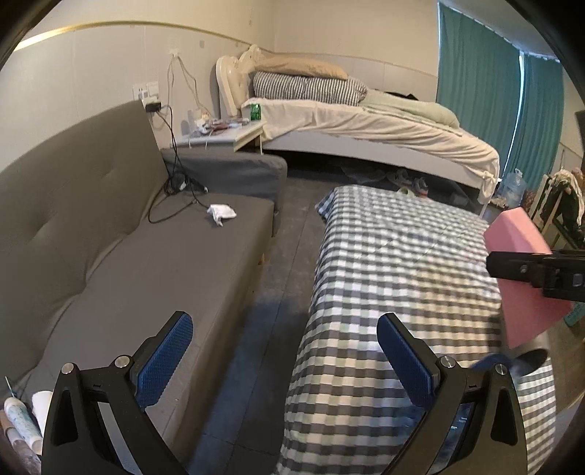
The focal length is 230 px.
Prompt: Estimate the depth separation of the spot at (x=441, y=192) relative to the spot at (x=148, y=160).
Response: 33.0 inches.

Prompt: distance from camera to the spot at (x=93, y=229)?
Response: 20.6 inches.

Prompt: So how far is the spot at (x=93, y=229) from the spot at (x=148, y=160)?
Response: 13.9 inches.

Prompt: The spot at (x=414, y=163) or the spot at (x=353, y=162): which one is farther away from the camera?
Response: The spot at (x=353, y=162).

